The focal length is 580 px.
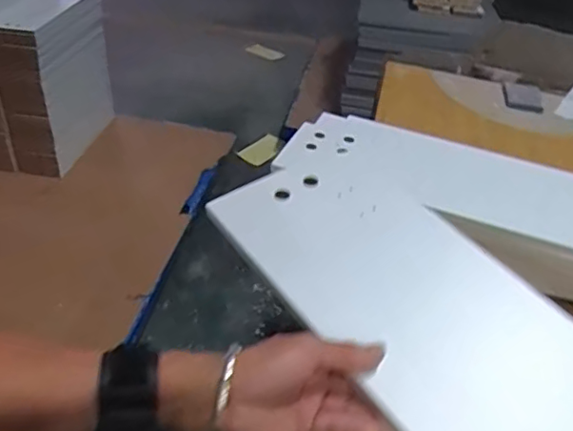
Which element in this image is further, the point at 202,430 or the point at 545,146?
the point at 545,146

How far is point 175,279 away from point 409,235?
127.4 cm

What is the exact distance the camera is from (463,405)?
1.497 ft

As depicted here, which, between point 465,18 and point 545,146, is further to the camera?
point 465,18

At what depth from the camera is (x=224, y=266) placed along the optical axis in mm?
1778

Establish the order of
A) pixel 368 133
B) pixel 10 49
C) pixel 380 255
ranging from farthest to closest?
pixel 10 49 > pixel 368 133 > pixel 380 255

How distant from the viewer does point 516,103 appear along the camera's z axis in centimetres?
114.9

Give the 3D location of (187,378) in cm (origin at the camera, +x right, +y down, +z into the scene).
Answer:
(-6.4, 10.6, 37.6)

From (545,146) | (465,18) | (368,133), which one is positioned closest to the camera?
(368,133)

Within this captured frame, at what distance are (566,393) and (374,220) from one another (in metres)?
0.222

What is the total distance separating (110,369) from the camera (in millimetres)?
360

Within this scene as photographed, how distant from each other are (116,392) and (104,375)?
0.014 meters

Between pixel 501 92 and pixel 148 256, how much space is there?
4.839ft

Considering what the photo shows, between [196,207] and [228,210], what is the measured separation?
1.330m

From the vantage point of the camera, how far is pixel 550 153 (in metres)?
0.987

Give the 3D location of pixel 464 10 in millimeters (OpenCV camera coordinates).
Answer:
(726, -834, 2349)

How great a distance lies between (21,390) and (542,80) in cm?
126.1

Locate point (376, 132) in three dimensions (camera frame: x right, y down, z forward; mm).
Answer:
(119, -110, 763)

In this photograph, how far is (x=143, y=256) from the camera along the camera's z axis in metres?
2.211

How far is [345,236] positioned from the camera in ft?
1.836

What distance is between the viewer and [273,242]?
0.543 meters

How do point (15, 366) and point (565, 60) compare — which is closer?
point (15, 366)

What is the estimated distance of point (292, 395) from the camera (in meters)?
0.391
